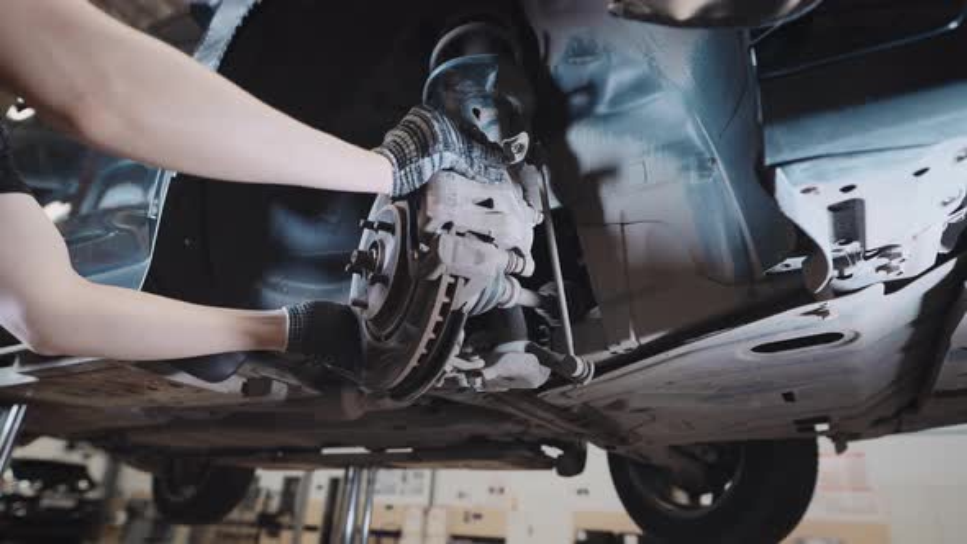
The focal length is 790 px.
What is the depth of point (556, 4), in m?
1.076
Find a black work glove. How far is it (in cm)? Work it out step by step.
Pixel: (436, 151)
Opposite edges: (376, 148), (505, 163)
Size in pixels = √((505 - 376)² + (163 - 148)²) = 130 px
Actual size ≈ 16.6 cm
Distance = focal length · actual size / size in pixels = 790 · 16.6 / 130 = 100.9 cm
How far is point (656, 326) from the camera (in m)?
1.181
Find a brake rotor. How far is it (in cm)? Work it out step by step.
Pixel: (402, 305)
Opposite edges: (387, 199), (415, 397)
Size in pixels = √((415 - 387)² + (397 - 199)²) = 200 px
Actual size ≈ 27.6 cm
Distance = focal length · actual size / size in pixels = 790 · 27.6 / 200 = 109.0 cm
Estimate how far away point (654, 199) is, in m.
1.109
